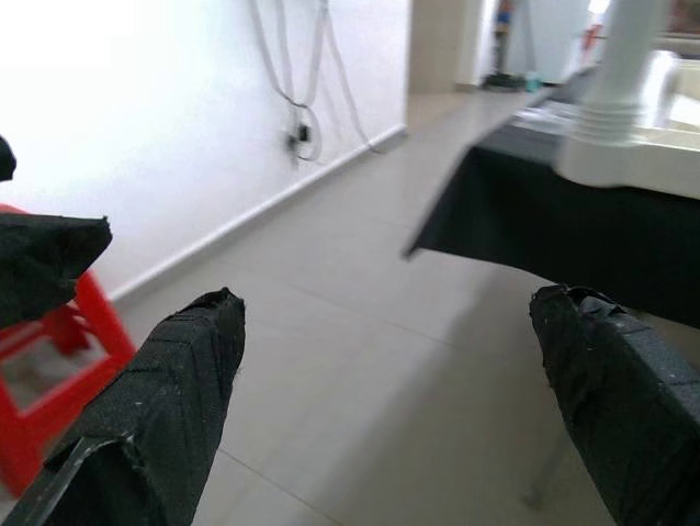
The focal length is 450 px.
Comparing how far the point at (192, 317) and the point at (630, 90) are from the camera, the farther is the point at (630, 90).
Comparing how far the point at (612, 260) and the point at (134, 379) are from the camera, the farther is the point at (612, 260).
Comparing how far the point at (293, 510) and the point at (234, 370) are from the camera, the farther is the point at (293, 510).
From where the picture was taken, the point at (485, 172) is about 40.8 cm away.
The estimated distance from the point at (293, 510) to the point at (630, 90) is 84.7 cm.
